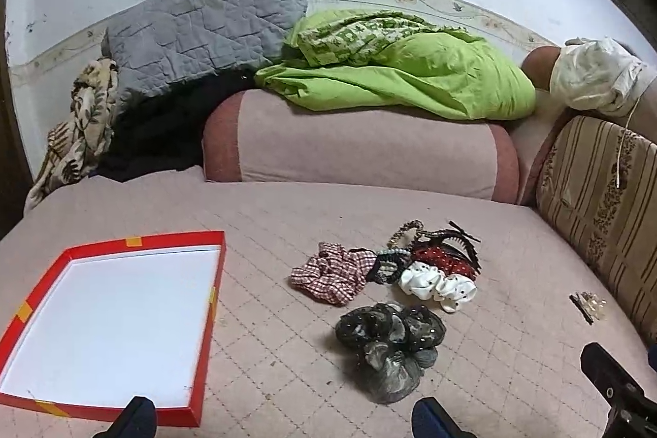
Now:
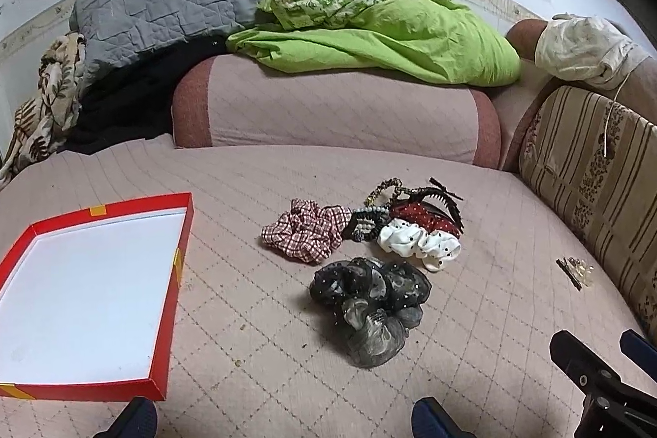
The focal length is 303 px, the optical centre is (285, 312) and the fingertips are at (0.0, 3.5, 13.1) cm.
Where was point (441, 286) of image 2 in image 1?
[456, 326]
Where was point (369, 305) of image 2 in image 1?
[388, 348]
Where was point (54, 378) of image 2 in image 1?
[91, 400]
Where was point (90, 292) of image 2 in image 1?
[128, 321]
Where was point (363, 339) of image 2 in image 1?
[382, 378]
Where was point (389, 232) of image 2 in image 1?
[410, 275]
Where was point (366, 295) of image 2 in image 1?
[386, 338]
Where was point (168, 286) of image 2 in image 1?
[205, 322]
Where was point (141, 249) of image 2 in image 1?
[175, 282]
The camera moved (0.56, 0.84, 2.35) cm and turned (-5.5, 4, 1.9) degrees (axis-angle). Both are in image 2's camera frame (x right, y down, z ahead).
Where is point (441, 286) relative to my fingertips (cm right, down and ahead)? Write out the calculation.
Same point in image 1: (456, 326)
Lens distortion: too large to triangulate
Estimated depth ≈ 28.6 cm
Right of the camera ≈ 16.3 cm
Down from the camera ≈ -2.7 cm
From the fingertips = (right, down, depth) - fingertips = (16.3, -2.7, 28.6) - (0.0, 3.5, 13.1) = (16.3, -6.2, 15.5) cm
Is that point where the fingertips would close? no
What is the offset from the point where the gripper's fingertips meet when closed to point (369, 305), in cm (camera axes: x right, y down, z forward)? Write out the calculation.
Same point in image 1: (388, 348)
Lens distortion: too large to triangulate
Estimated depth ≈ 21.0 cm
Right of the camera ≈ 6.0 cm
Down from the camera ≈ -0.5 cm
From the fingertips = (right, down, depth) - fingertips = (6.0, -0.5, 21.0) - (0.0, 3.5, 13.1) = (6.0, -4.0, 7.9) cm
Is that point where the fingertips would close? no
